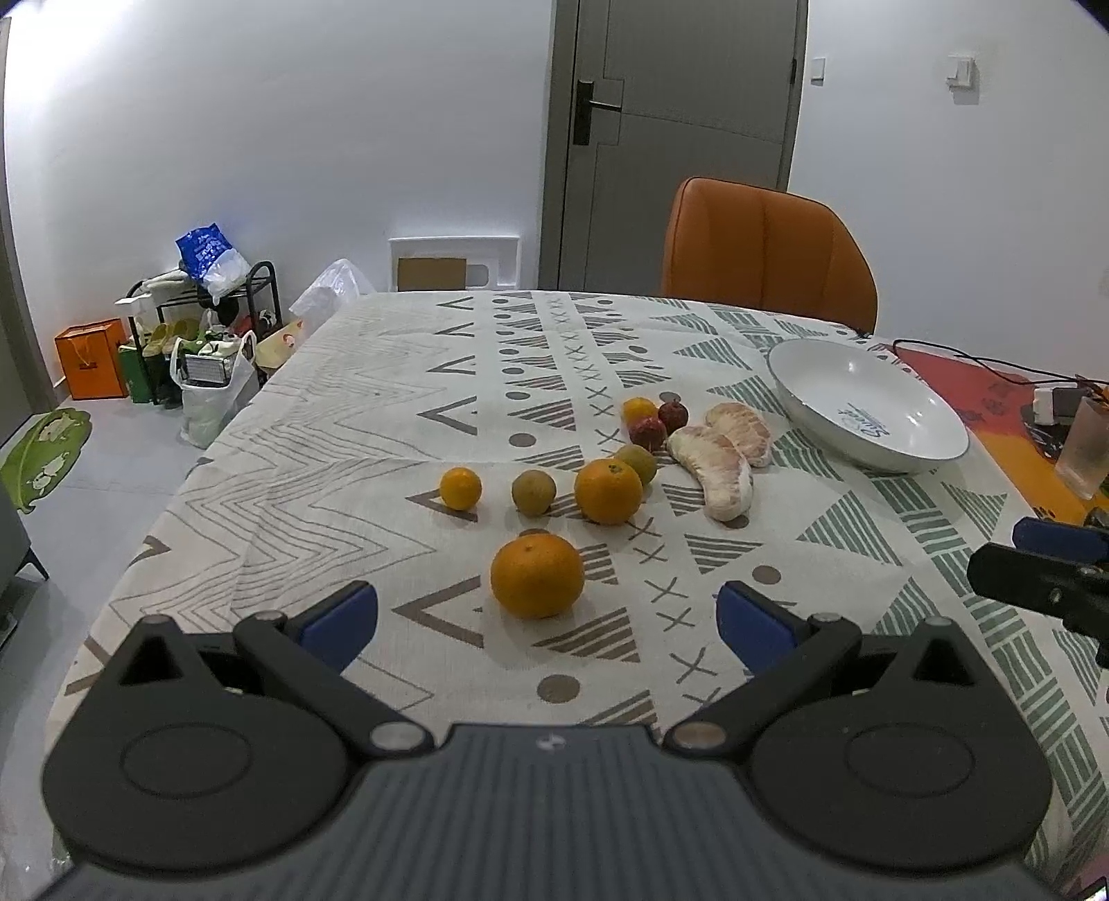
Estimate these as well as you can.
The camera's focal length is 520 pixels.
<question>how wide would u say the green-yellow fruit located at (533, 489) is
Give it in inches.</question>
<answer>1.1 inches.</answer>
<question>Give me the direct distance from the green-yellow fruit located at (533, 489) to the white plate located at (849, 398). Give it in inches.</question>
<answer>14.0 inches.</answer>
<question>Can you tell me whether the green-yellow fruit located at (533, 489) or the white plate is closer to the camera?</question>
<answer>The green-yellow fruit.</answer>
